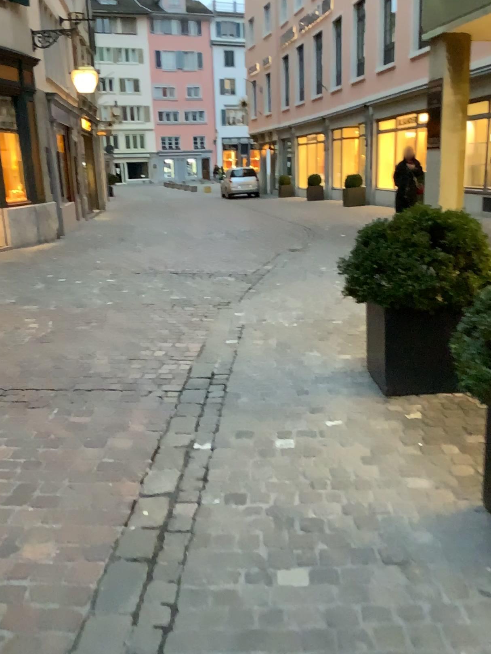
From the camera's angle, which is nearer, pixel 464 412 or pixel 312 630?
pixel 312 630

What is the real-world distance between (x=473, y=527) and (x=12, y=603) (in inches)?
60.9

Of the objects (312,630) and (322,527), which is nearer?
(312,630)

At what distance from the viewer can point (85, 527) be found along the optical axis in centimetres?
236

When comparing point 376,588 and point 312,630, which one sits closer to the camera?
point 312,630

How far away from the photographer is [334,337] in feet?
15.7

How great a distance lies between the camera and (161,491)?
2.63 meters

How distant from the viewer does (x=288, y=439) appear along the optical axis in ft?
10.1

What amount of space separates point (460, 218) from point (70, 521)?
2.53m

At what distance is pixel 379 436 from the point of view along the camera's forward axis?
304 centimetres

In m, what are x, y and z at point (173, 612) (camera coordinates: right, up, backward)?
(-0.22, -0.85, -1.91)

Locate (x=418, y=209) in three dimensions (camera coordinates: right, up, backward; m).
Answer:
(0.98, 0.66, -3.63)

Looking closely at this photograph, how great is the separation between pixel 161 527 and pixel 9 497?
0.67m

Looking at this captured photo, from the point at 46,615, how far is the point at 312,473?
1231 mm

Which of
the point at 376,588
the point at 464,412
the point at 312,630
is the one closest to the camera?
the point at 312,630

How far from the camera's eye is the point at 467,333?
2126 millimetres

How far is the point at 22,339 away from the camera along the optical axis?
493cm

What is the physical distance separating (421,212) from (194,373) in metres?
1.69

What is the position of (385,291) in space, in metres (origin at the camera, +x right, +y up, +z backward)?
(0.73, 0.19, -3.35)

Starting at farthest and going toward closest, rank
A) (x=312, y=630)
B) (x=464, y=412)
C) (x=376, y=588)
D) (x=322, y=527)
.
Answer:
1. (x=464, y=412)
2. (x=322, y=527)
3. (x=376, y=588)
4. (x=312, y=630)

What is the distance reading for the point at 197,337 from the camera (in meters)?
4.92

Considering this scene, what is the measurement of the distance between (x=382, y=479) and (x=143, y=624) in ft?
3.87

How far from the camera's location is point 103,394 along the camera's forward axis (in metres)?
3.73
